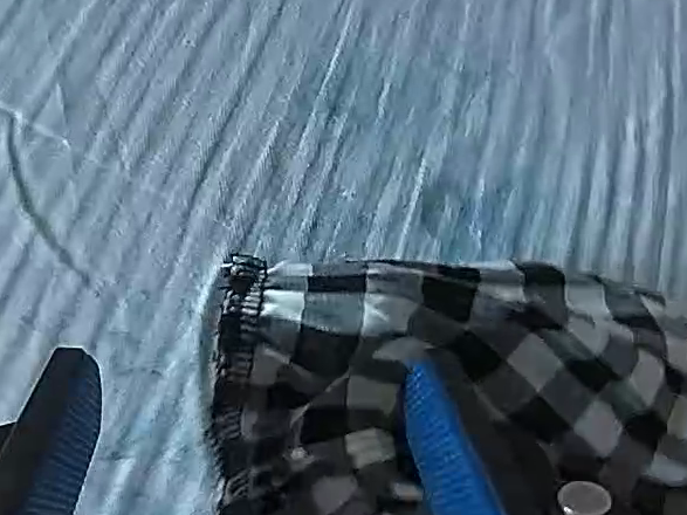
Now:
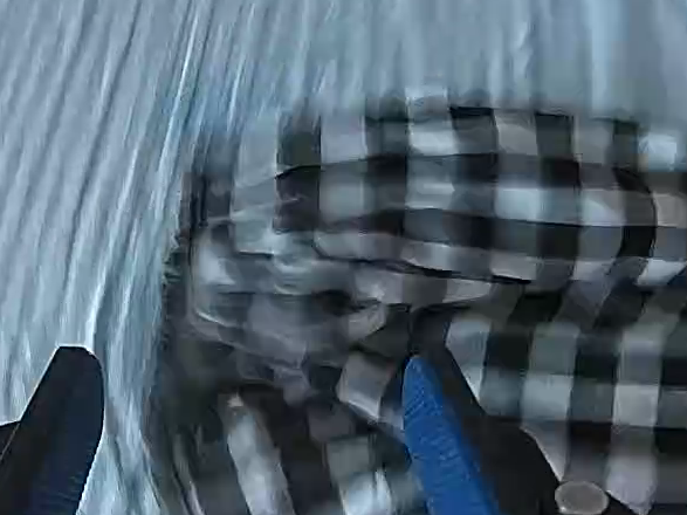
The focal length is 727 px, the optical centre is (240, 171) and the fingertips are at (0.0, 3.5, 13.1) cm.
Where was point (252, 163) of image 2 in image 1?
[402, 165]
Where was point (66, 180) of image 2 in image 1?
[193, 136]
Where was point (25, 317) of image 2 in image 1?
[124, 276]
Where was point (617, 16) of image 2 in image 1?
out of view
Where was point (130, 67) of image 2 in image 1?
[279, 33]
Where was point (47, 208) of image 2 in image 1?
[168, 162]
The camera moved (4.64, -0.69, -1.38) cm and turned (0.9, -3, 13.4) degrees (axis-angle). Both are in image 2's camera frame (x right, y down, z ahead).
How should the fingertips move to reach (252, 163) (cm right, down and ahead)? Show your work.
Same point in image 1: (402, 165)
Lens distortion: small
Without the rotation = (402, 165) rotated by (-0.9, 3, -13.4) degrees = (437, 134)
Parallax in x = 437 - 252 = 185 px
Pixels from centre = 437 - 240 = 197 px
Depth = (focal length · move right - pixels from centre · move ahead) / parallax = (727 · 4.64 - 197 · (-1.38)) / 185 = (3373.28 - (-271.86)) / 185 = 3645.14 / 185 = 19.7 cm
Right of the camera = (x - centre x) · depth / focal length = (252 - 240) · 19.7 / 727 = 0.3 cm
Down from the camera = (y - centre y) · depth / focal length = (163 - 171) · 19.7 / 727 = -0.2 cm
Offset = (right, down, depth) - fingertips = (0.3, -0.2, 19.7) - (0.0, 3.5, 13.1) = (0.3, -3.7, 6.6) cm
Would the fingertips close on that exact spot? no
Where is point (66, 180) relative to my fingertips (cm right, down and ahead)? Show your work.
Same point in image 1: (193, 136)
Lens distortion: small
Without the rotation = (193, 136) rotated by (-0.9, 3, -13.4) degrees = (225, 155)
Parallax in x = 225 - 66 = 159 px
Pixels from centre = 225 - 240 = -15 px
Depth = (focal length · move right - pixels from centre · move ahead) / parallax = (727 · 4.64 - (-15) · (-1.38)) / 159 = (3373.28 - 20.7) / 159 = 3352.58 / 159 = 21.1 cm
Right of the camera ≈ -5.2 cm
Down from the camera ≈ 0.3 cm
Offset = (right, down, depth) - fingertips = (-5.2, 0.3, 21.1) - (0.0, 3.5, 13.1) = (-5.2, -3.2, 8.0) cm
Would the fingertips close on that exact spot? no
